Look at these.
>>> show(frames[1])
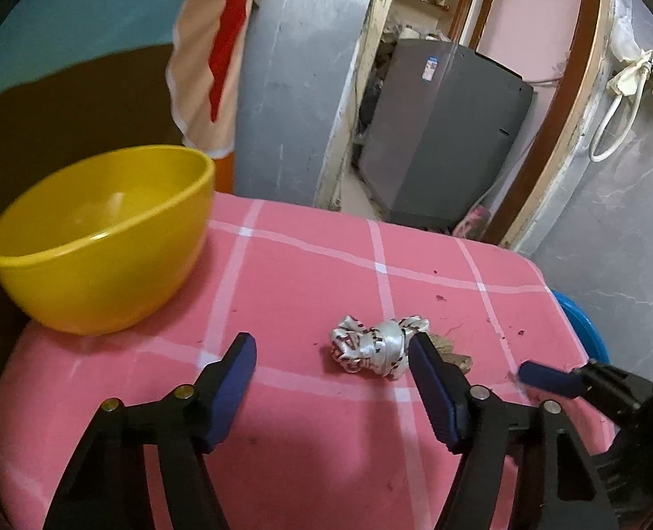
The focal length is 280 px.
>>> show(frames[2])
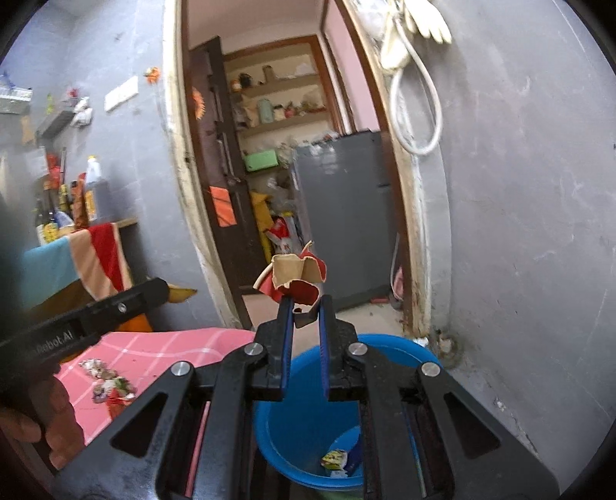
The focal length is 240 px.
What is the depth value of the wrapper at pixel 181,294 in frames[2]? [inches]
6.0

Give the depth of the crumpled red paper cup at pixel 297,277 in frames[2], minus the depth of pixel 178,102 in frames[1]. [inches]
-3.7

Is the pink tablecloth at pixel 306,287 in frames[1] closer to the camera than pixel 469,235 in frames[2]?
Yes

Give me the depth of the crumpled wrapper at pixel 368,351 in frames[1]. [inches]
5.0

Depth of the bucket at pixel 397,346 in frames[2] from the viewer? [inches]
13.0

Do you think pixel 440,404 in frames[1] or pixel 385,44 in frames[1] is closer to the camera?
pixel 440,404 in frames[1]

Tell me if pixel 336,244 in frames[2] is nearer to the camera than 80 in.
Yes

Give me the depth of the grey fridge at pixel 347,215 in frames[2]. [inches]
42.5

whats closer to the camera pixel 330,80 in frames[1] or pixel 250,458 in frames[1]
pixel 250,458 in frames[1]

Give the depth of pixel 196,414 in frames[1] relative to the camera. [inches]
2.6

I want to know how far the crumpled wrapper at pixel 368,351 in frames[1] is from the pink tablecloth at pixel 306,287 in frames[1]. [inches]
2.5

